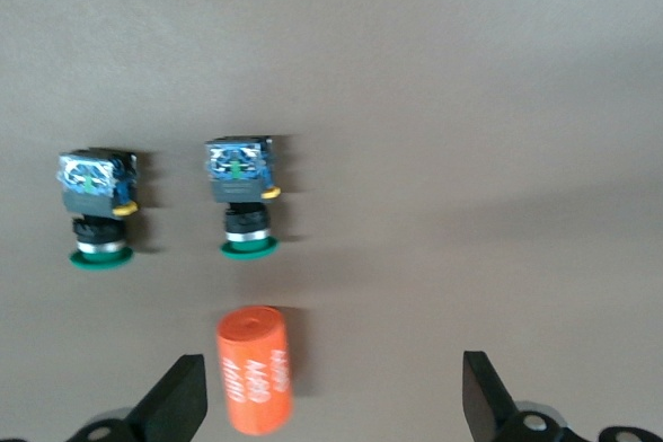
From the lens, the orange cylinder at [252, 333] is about 0.30 metres away.
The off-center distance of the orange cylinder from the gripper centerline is 0.07 metres left.
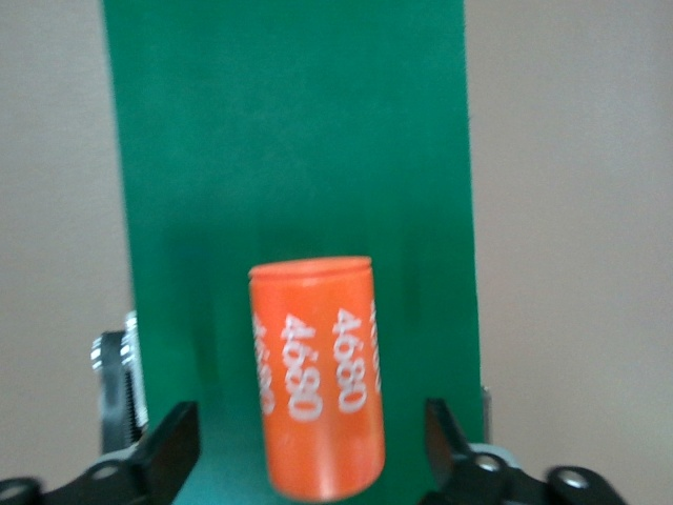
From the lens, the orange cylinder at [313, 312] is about 0.13 metres away.
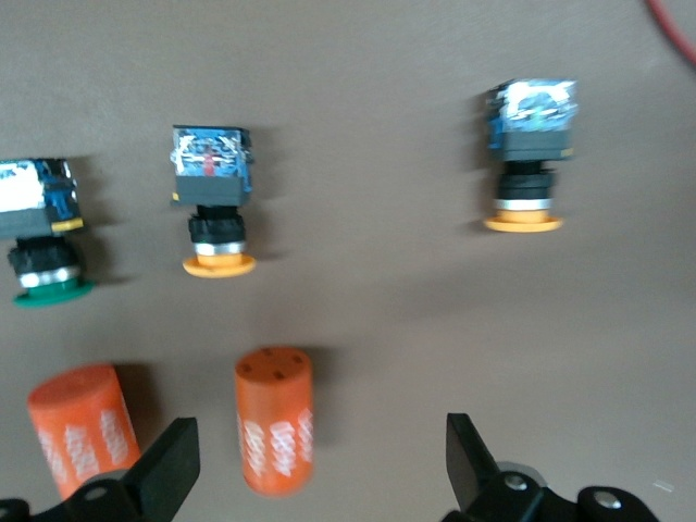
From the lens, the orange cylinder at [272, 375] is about 0.25 metres away.
